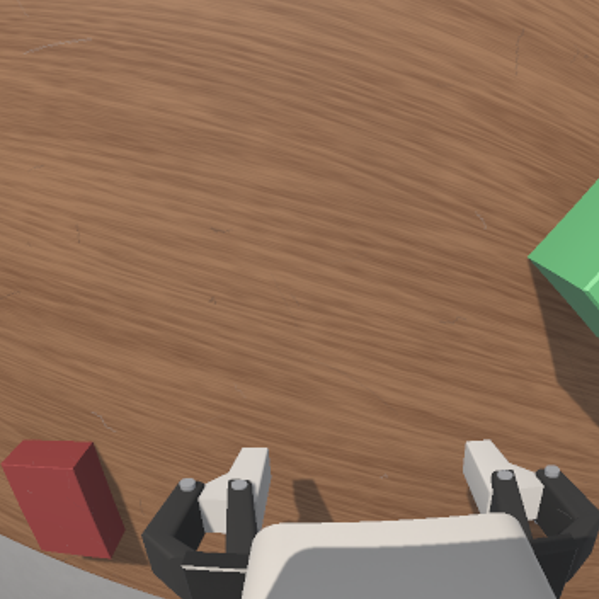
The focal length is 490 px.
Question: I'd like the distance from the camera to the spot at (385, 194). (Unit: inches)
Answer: 6.3 in

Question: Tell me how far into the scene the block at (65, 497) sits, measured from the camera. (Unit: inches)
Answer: 7.2 in

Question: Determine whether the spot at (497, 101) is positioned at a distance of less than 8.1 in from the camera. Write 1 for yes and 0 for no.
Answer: 1

